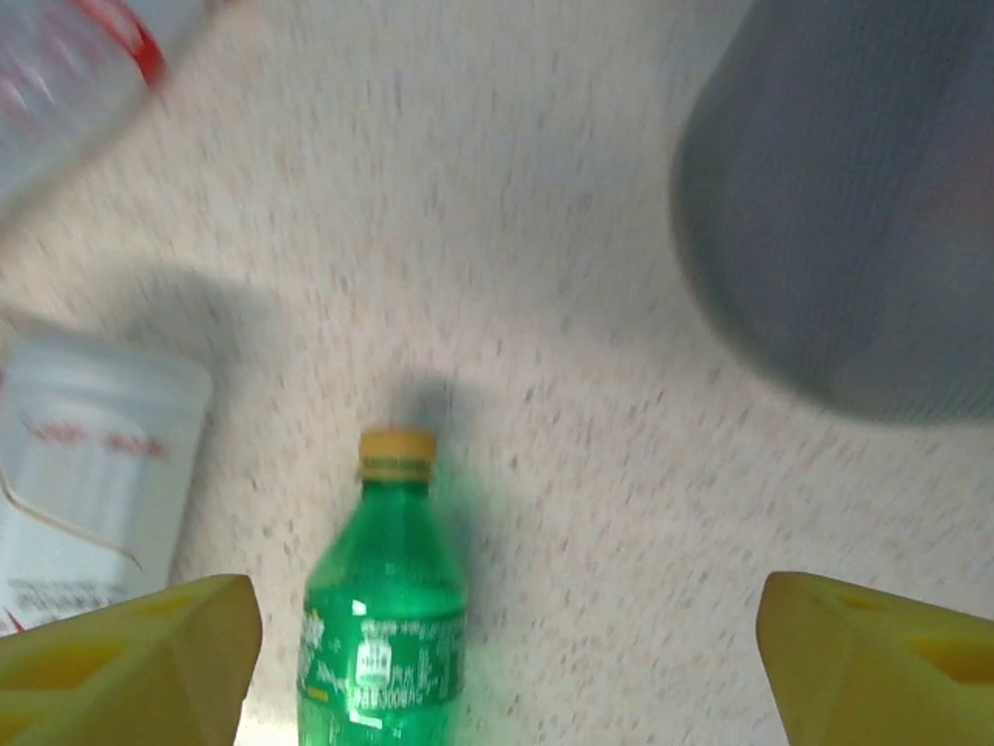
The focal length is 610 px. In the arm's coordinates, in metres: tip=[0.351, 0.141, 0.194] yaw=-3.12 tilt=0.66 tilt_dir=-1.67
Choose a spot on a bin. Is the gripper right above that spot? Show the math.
Bin: at (847, 202)
Spot straight below the gripper: (470, 536)
Gap right in the image ≈ 0.100 m
Gap up in the image ≈ 0.095 m
Image right, in the arm's axes = (cos(yaw), sin(yaw)) = (cos(-3.12), sin(-3.12)) = (-1.000, -0.022)
Image up, in the arm's axes = (-sin(yaw), cos(yaw)) = (0.022, -1.000)
Move = gap right × image right + gap up × image up = 0.100 × (-1.000, -0.022) + 0.095 × (0.022, -1.000) = (-0.098, -0.097) m
New position = tip + move = (0.351, 0.141) + (-0.098, -0.097) = (0.253, 0.044) m
Distance to move = √((-0.098)² + (-0.097)²) = 0.138 m
Lined up (within 0.02 m)? 0.138 ≥ 0.02, so no
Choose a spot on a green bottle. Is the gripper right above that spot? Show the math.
Green bottle: at (384, 622)
Spot straight below the gripper: (470, 536)
Gap right in the image ≈ -0.031 m
Gap up in the image ≈ -0.024 m
Image right, in the arm's axes = (cos(yaw), sin(yaw)) = (cos(-3.12), sin(-3.12)) = (-1.000, -0.022)
Image up, in the arm's axes = (-sin(yaw), cos(yaw)) = (0.022, -1.000)
Move = gap right × image right + gap up × image up = -0.031 × (-1.000, -0.022) + (-0.024) × (0.022, -1.000) = (0.030, 0.025) m
New position = tip + move = (0.351, 0.141) + (0.030, 0.025) = (0.381, 0.166) m
Distance to move = √(0.030² + 0.025²) = 0.039 m
Lined up (within 0.02 m)? 0.039 ≥ 0.02, so no
